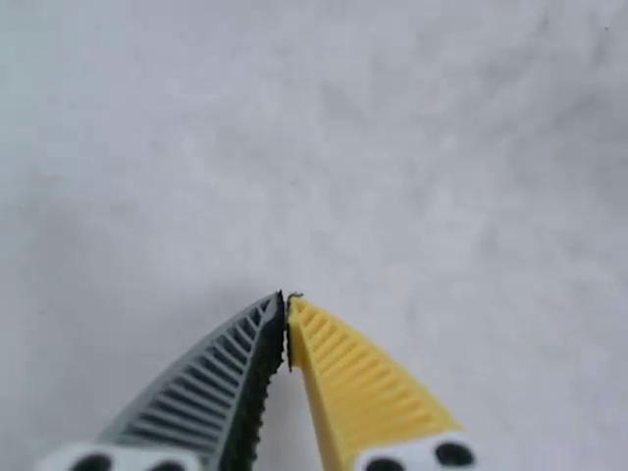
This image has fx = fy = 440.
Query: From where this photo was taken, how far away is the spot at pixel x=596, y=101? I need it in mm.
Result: Maybe 141 mm.
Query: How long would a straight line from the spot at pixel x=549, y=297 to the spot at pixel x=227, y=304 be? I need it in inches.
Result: Close to 3.9 in.
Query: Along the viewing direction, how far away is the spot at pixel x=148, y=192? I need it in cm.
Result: About 15.6 cm.
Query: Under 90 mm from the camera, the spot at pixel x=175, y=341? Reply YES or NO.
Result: NO
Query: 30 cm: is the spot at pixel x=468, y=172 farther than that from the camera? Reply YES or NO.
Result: NO
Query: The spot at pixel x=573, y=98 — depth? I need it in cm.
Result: It's roughly 14.2 cm from the lens.
